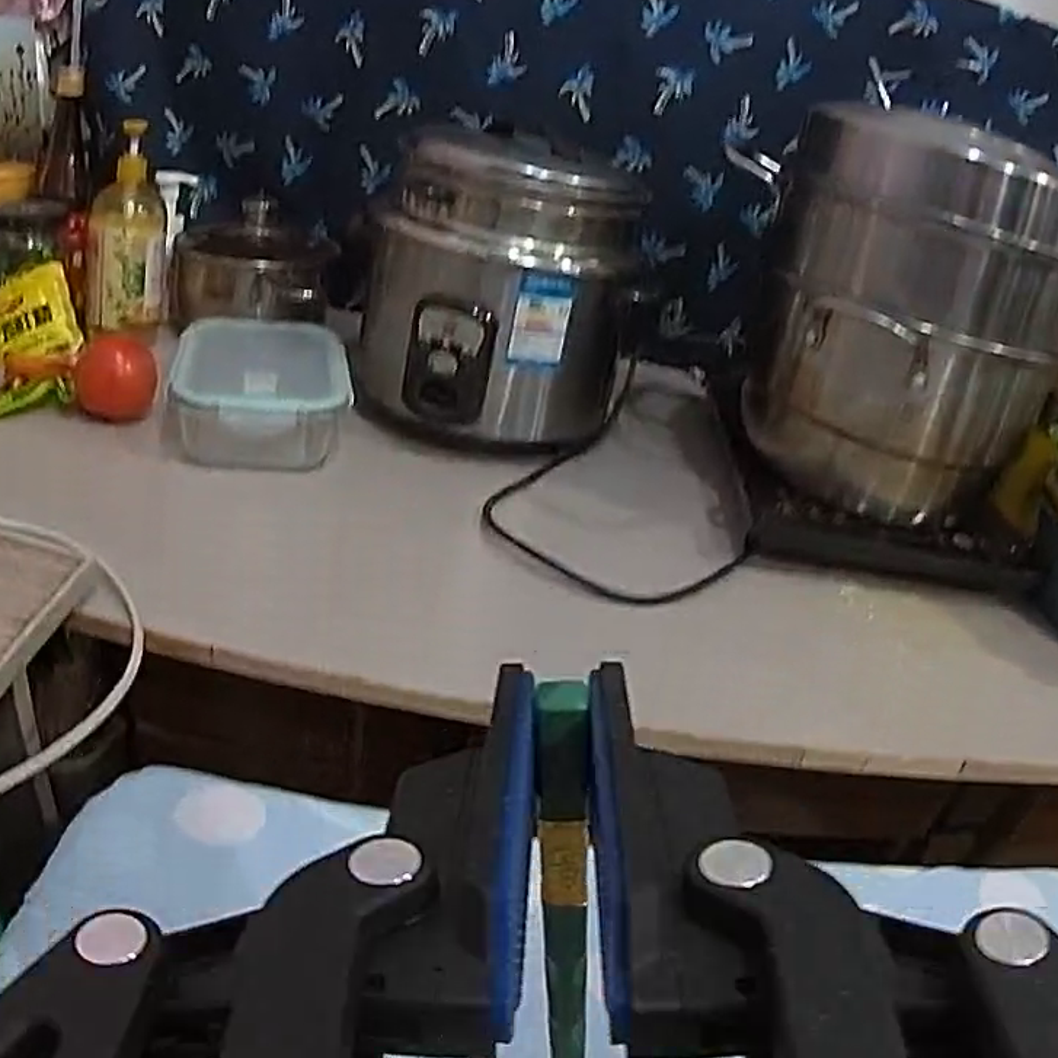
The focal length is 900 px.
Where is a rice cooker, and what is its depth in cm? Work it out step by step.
Position in the image: (489, 310)
Opposite edges: (482, 447), (520, 141)
Size in the image = sqrt((520 - 482)**2 + (447 - 141)**2) = 308 px
True size ~ 26.1 cm
Distance from the camera = focal length * true size / size in the image = 900 * 26.1 / 308 = 76.3 cm
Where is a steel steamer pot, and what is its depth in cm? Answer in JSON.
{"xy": [926, 325], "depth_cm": 63.0}
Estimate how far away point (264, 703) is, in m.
0.586
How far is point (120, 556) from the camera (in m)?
0.543
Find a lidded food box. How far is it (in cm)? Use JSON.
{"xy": [256, 390], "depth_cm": 66.2}
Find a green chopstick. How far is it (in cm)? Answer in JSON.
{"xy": [562, 863], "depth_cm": 11.9}
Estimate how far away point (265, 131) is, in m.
0.973
